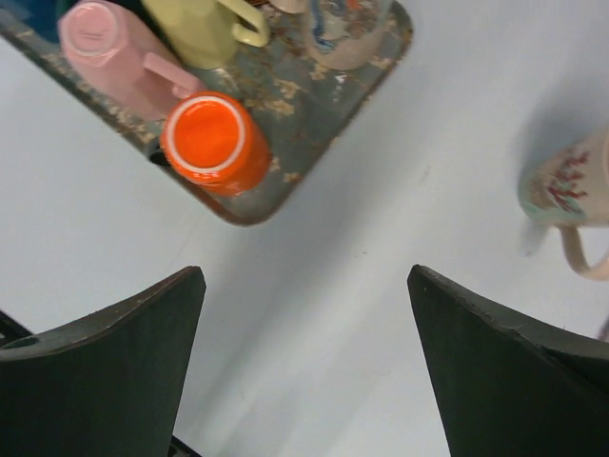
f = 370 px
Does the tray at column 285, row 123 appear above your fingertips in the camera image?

yes

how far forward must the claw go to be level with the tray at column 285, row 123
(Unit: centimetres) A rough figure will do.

27

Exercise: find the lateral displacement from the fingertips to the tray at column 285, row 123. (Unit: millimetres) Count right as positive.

-24

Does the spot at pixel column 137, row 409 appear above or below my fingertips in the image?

below

